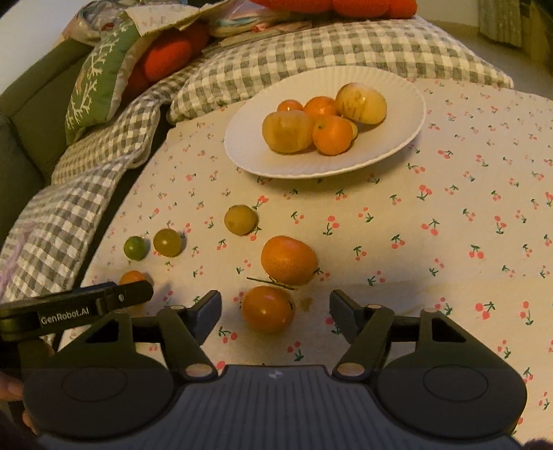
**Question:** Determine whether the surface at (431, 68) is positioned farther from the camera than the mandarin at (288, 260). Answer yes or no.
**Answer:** yes

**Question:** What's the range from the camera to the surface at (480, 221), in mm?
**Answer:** Relative to the camera, the surface at (480, 221) sits at a depth of 160 mm.

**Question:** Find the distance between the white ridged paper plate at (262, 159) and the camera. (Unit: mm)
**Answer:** In camera coordinates, the white ridged paper plate at (262, 159) has a depth of 235 mm.

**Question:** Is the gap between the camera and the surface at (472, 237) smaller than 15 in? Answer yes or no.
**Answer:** yes

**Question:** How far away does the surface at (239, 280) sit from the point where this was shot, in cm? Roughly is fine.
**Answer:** From the viewpoint of this photo, the surface at (239, 280) is 21 cm away.

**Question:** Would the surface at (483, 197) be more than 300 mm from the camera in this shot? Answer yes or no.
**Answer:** no

